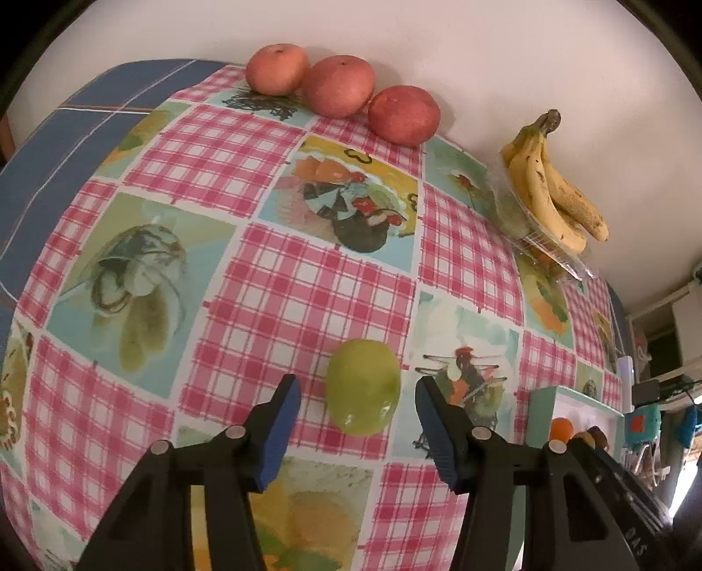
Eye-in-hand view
How far away from the viewer does point 156,155 sit, in inches?
5.8 inches.
What's the z-distance of point 579,377 from the camera, in inches?
9.5 inches.
Which one is deeper in the image, point 184,414 or point 249,153?
Point 249,153.
whats closer to the camera point 450,384 or point 398,370
Point 398,370.
Give an estimate of the distance between point 450,384 and point 579,377. Measure in inches.
8.8 inches.
